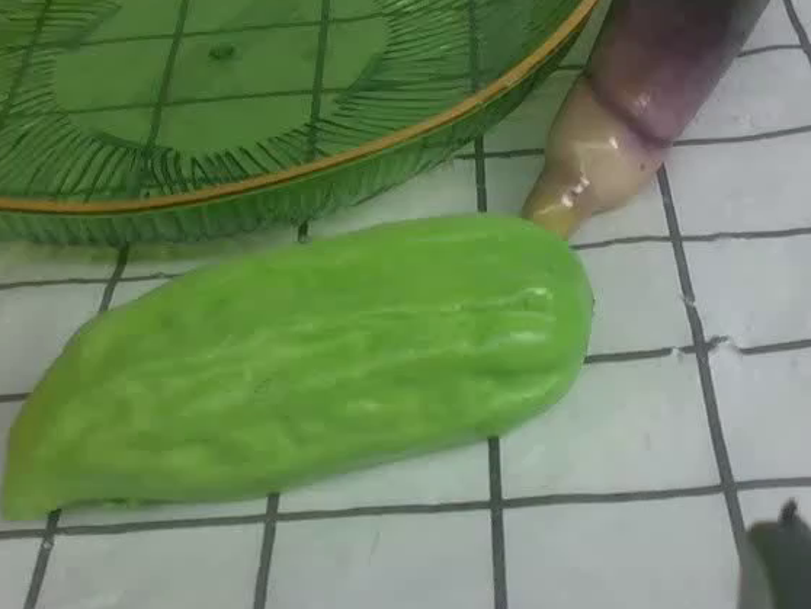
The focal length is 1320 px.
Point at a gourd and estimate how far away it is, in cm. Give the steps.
Pixel: (301, 365)
Opposite edges: (10, 439), (591, 290)
Size in the image = √((591 - 10)² + (439 - 290)²) = 600 px
Physical size ≈ 12.3 cm
Distance = focal length · physical size / size in the image = 1320 · 12.3 / 600 = 27.1 cm
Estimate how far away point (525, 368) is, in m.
0.267
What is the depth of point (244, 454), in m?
0.262
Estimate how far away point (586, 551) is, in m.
0.262
